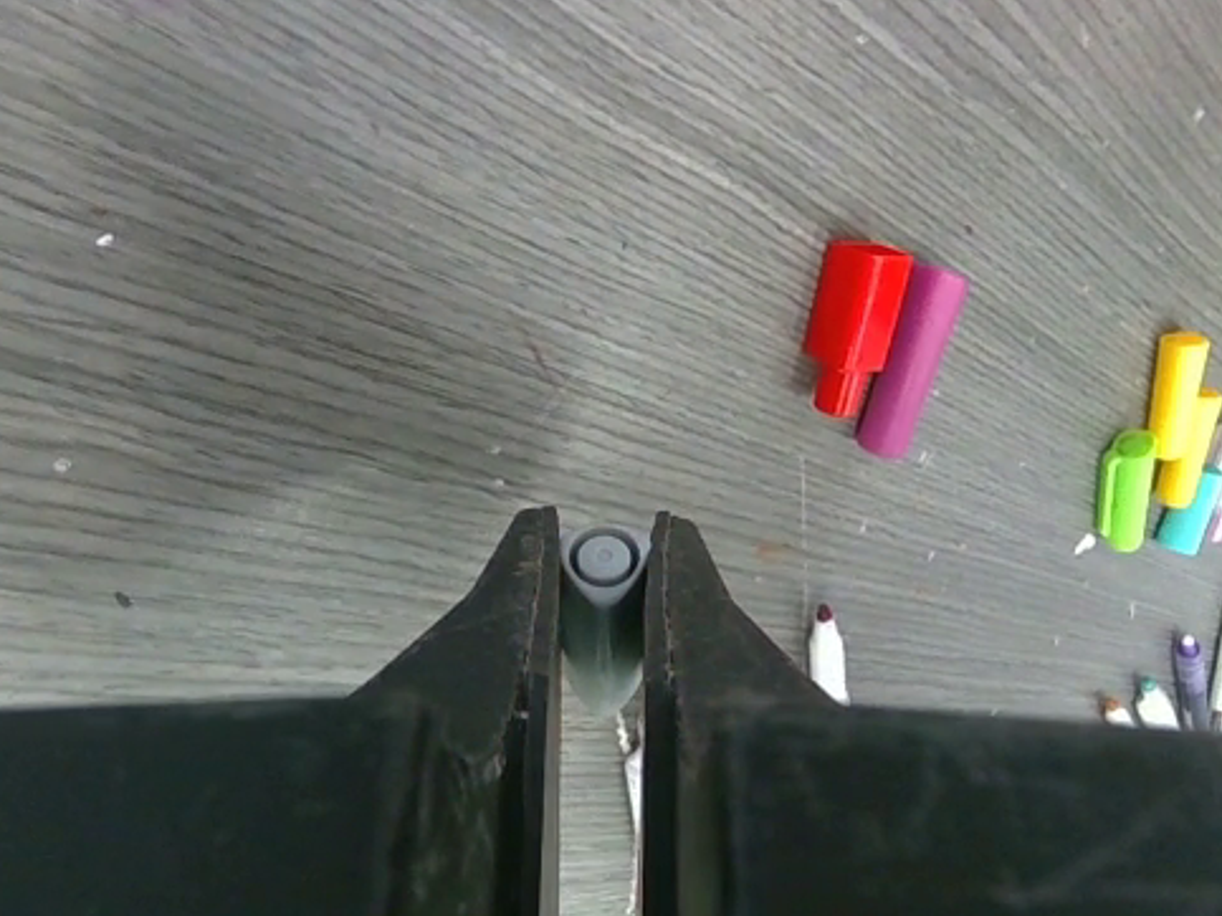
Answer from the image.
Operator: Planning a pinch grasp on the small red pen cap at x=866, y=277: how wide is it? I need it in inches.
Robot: 0.6 inches
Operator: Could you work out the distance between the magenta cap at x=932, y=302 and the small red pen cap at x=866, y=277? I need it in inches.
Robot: 1.0 inches
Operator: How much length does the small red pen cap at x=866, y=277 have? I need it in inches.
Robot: 1.4 inches
